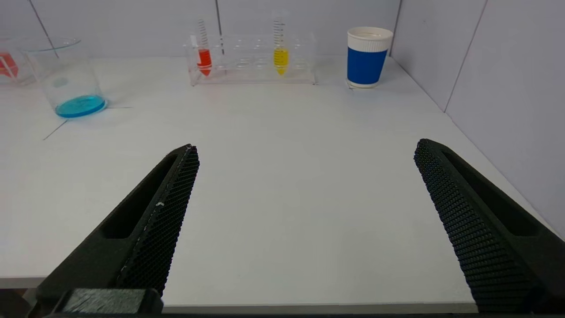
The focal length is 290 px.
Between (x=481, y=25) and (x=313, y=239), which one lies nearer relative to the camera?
(x=313, y=239)

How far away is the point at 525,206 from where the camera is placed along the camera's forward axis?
0.30 metres

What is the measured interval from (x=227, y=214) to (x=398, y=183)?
19.1 cm

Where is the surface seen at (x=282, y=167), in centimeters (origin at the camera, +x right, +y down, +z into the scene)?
(-0.2, 0.6, 34.7)

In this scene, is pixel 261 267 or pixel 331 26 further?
pixel 331 26

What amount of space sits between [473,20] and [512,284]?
0.43 metres

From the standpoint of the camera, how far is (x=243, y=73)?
0.54 metres

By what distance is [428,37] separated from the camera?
506mm

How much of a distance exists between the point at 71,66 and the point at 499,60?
56.6cm

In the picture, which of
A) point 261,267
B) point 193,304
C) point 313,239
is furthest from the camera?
point 313,239

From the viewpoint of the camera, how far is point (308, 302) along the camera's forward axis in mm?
216

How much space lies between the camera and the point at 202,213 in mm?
288

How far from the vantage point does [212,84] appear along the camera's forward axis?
0.55 m

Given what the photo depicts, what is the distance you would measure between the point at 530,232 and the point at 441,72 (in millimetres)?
461

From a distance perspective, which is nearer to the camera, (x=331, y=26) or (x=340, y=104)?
(x=340, y=104)

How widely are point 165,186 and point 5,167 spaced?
39.5 centimetres

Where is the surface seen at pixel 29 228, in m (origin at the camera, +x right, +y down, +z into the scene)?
(-0.247, 0.063, 0.275)

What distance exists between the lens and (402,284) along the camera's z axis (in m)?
0.23

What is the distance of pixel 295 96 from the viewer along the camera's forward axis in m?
0.50

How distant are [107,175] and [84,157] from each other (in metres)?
0.06

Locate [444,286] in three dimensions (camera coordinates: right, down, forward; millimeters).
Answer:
(126, 98, 226)

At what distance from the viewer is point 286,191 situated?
0.32 m

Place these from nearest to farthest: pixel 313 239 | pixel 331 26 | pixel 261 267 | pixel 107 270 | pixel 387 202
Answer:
pixel 107 270 < pixel 261 267 < pixel 313 239 < pixel 387 202 < pixel 331 26
